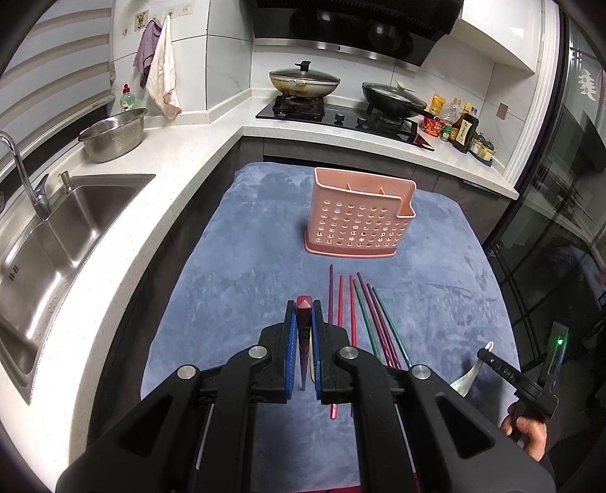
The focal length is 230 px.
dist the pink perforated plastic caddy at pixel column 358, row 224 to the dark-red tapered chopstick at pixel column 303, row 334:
29cm
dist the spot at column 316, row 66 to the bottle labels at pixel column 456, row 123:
85cm
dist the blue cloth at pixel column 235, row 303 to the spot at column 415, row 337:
30cm
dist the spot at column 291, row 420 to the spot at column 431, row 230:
53cm
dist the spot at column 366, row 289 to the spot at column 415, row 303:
10cm
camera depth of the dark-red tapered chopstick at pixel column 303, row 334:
12cm
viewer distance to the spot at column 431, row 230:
54cm
